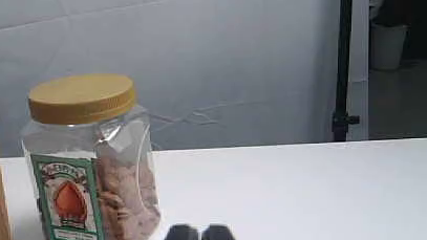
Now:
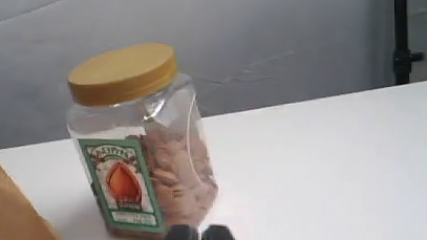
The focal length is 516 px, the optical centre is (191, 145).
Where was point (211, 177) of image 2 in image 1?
[155, 205]
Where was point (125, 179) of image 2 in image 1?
[72, 198]
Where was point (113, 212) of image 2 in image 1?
[56, 229]
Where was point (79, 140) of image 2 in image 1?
[31, 156]
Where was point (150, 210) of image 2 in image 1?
[93, 230]
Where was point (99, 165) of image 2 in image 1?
[48, 181]
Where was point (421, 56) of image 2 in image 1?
[357, 119]
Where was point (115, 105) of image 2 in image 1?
[72, 126]
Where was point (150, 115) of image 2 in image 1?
[105, 139]
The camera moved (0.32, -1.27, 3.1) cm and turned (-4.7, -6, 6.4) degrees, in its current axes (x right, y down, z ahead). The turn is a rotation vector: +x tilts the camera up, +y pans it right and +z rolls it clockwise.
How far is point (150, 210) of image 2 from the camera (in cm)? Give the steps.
In image 1: (93, 230)
Lens distortion: small
Without the rotation = (93, 230) rotated by (4.7, 6, -6.4) degrees = (156, 193)
Parallax in y = 193 - 210 = -17 px
Pixels from centre = 193 - 145 = 48 px
Depth = (focal length · move down - pixels from centre · move ahead) / parallax = (516 · (-1.27) - 48 · 3.1) / (-17) = (-655.32 - 148.8) / (-17) = -804.12 / (-17) = 47.3 cm
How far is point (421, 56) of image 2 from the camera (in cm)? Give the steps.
In image 1: (357, 119)
Lens distortion: small
Without the rotation = (357, 119) rotated by (4.7, 6, -6.4) degrees = (414, 52)
Parallax in x = 414 - 421 = -7 px, too small to triangulate
Estimated depth ≈ 94.2 cm
